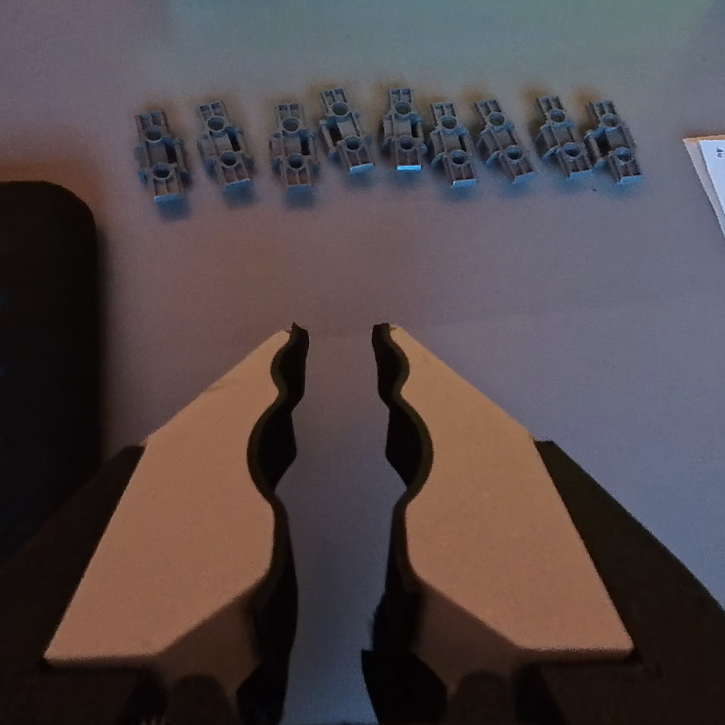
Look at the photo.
- the surface at (161, 323) to the surface at (252, 493) straight line (cm): 11.9
- greater camera distance (the surface at (252, 493), the surface at (161, 323)): surface at (161, 323)
- the surface at (572, 360) depth from viewpoint (cm): 19.7
- true distance the surface at (451, 482) to the surface at (187, 144) (cm): 17.8
- farther from viewpoint the surface at (300, 126) vs the surface at (451, 482): surface at (300, 126)
